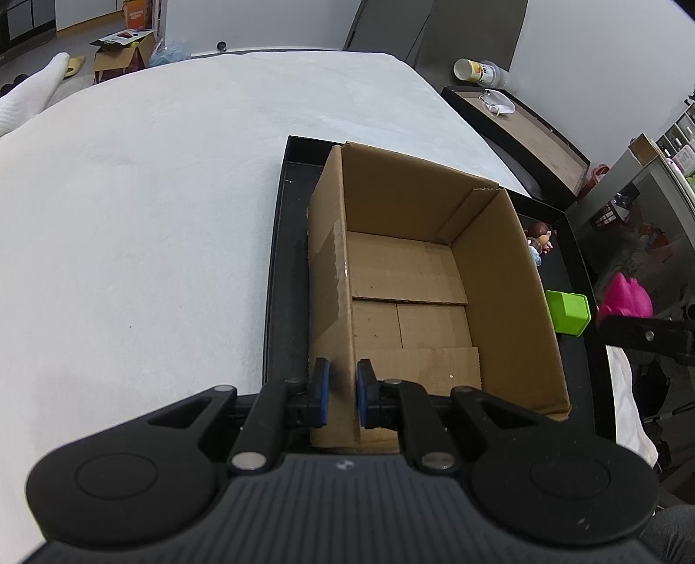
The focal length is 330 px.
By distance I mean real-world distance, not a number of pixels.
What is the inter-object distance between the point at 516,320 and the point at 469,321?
0.06m

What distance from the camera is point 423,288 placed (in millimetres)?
287

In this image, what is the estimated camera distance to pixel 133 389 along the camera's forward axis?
0.623 ft

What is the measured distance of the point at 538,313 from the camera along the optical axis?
210 millimetres

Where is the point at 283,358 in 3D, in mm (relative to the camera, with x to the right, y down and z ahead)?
(-46, 50, 234)

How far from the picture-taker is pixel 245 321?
24.0 centimetres

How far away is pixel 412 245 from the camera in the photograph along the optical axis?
308 millimetres

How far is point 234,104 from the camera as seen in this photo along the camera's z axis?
1.180ft

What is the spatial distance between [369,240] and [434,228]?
6.5 cm

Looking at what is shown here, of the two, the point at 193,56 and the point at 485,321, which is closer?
the point at 485,321

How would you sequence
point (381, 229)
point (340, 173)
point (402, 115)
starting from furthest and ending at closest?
point (402, 115) > point (381, 229) > point (340, 173)

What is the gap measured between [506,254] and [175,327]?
0.27 meters

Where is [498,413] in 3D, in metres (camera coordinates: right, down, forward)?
(0.044, 0.035, 0.080)

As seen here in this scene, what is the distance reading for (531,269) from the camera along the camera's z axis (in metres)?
0.22

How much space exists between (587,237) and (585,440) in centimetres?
101.0

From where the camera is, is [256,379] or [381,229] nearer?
[256,379]

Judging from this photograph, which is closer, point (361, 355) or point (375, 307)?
point (361, 355)

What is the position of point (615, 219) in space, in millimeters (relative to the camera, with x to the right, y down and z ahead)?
(583, -153, 501)

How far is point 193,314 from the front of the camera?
0.755 feet

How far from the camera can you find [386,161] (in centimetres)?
22.4

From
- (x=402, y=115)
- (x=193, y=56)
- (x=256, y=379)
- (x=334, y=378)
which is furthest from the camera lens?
(x=193, y=56)

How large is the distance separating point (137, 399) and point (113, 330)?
0.06 metres

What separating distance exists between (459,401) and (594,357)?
0.40m
